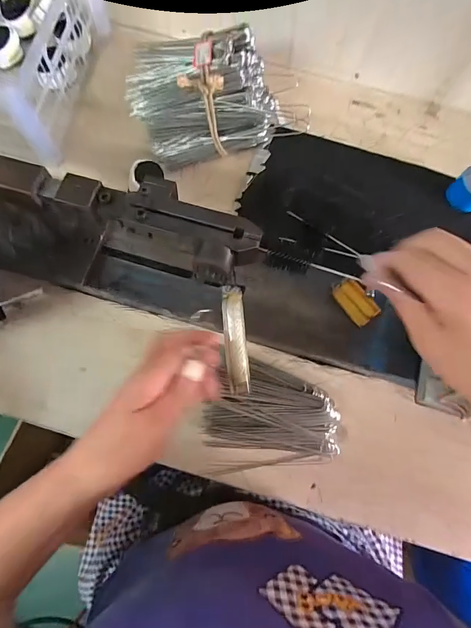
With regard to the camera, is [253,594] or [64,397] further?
[64,397]

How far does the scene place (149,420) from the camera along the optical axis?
9.66 inches

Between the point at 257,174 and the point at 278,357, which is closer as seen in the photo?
the point at 278,357

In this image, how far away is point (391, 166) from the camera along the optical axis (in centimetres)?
50.2

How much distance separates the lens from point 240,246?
28.8 centimetres

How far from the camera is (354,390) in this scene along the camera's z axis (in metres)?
0.42

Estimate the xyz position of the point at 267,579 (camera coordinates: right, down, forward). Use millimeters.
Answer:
(20, 168, 224)

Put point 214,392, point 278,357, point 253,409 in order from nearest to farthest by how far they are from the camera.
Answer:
1. point 214,392
2. point 253,409
3. point 278,357

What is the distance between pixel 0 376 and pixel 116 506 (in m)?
0.21

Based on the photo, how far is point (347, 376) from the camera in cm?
42.3

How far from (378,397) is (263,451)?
15.0 cm

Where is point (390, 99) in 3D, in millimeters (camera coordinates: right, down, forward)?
(237, -328, 541)

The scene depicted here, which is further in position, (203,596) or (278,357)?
(278,357)

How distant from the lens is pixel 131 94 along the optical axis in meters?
0.45

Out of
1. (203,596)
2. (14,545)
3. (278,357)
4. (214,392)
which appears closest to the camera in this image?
(203,596)

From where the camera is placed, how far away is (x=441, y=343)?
21.0cm

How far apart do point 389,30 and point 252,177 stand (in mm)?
275

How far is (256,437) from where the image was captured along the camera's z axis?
0.39m

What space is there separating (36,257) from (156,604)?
1.149 feet

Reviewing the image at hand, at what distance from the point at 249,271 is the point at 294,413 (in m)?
0.17

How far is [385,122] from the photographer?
0.53 meters

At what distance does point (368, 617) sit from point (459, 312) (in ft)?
0.61

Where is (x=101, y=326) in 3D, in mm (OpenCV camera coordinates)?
(-167, 15, 441)
